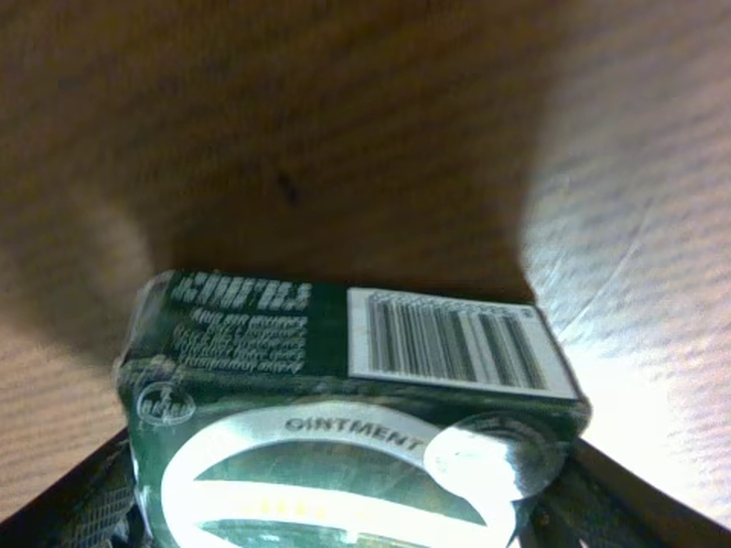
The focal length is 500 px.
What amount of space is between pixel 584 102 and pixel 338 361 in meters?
0.048

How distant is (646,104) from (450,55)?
2.8 cm

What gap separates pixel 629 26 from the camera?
6.4cm

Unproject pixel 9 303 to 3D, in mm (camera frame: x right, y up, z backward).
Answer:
(-66, -6, -85)

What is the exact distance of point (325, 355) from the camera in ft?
0.220

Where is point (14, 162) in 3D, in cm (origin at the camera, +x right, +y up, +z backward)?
(-5.4, 1.7, -7.0)

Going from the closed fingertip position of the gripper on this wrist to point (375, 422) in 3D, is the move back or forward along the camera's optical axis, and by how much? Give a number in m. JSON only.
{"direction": "back", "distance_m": 0.029}

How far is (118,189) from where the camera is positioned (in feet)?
0.241

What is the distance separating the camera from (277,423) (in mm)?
65

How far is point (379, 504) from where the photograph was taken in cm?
7.2

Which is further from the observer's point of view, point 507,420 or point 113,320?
point 113,320

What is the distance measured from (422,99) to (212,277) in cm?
4.2

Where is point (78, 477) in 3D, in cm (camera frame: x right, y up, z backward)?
(-4.1, -2.9, -6.7)

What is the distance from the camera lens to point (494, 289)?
86 mm

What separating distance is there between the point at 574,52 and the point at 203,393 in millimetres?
65

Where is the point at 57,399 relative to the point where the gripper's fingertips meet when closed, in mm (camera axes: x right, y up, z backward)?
(-57, 8, -5)

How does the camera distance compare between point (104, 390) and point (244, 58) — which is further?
point (104, 390)

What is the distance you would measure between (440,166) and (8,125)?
6.4cm

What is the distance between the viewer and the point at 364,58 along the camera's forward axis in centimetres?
6.5

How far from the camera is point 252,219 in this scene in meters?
0.077

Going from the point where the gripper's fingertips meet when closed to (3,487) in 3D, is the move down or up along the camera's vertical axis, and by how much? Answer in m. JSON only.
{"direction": "down", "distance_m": 0.020}

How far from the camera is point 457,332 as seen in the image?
0.248ft

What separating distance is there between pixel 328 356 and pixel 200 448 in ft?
0.071

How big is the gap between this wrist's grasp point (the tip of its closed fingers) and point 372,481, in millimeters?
27
